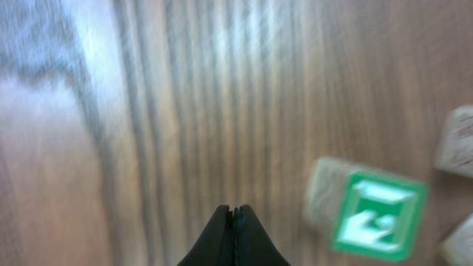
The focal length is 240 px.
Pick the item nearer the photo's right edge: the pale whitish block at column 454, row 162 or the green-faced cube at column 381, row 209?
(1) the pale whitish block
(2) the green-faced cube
1
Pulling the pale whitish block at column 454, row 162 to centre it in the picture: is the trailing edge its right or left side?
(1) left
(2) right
2
